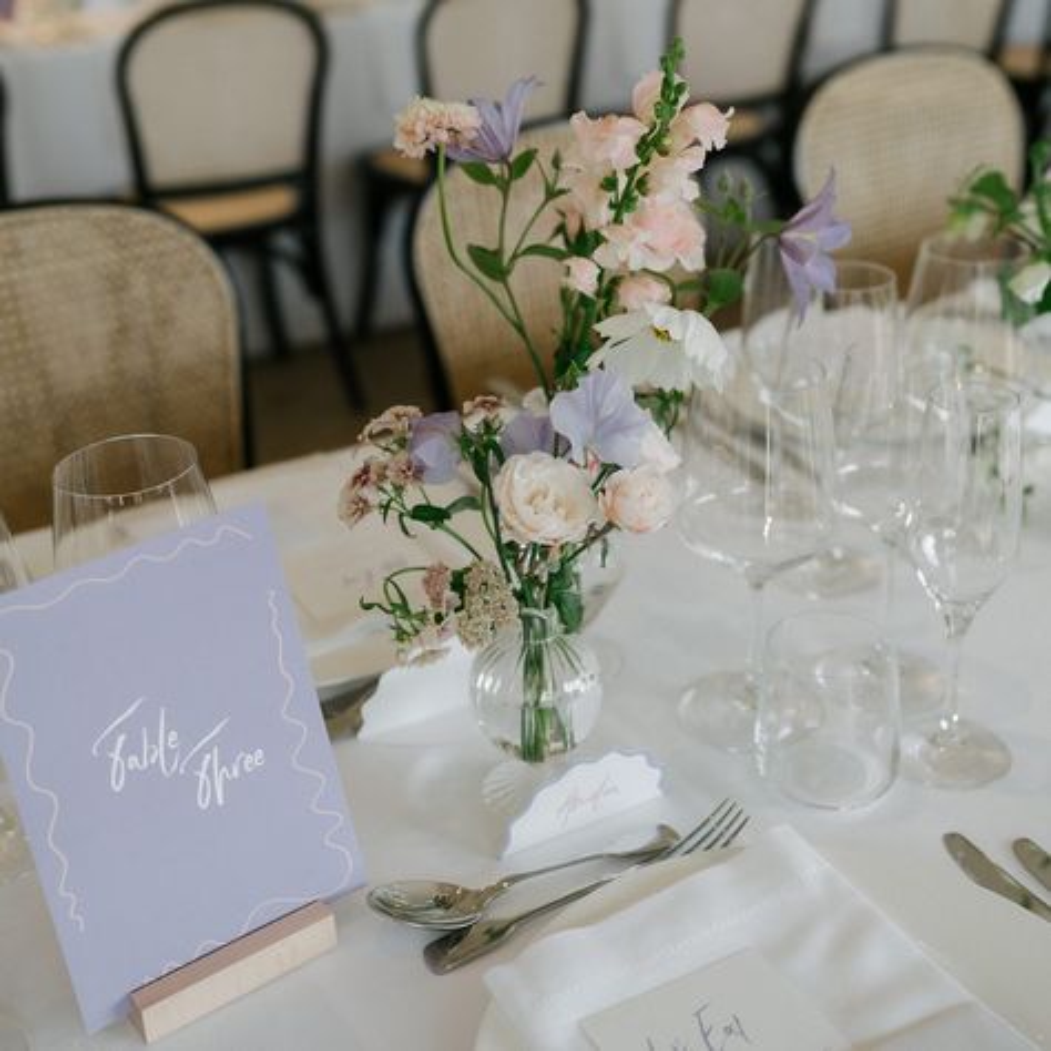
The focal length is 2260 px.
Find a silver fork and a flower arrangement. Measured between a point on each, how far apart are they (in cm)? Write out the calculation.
Silver fork: at (508, 925), depth ~ 116.0 cm
Flower arrangement: at (593, 369), depth ~ 111.6 cm
Offset across the image ~ 28.6 cm
Depth offset = 116.0 - 111.6 = 4.4 cm
Distance = sqrt(offset across the image**2 + depth offset**2) = sqrt(28.6**2 + 4.4**2) = 28.9 cm
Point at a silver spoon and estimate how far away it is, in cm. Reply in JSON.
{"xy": [477, 901], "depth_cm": 117.4}
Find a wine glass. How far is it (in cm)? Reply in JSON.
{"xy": [965, 555], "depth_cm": 125.7}
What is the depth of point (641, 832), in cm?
121.9
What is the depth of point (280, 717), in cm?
112.7
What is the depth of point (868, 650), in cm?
125.6
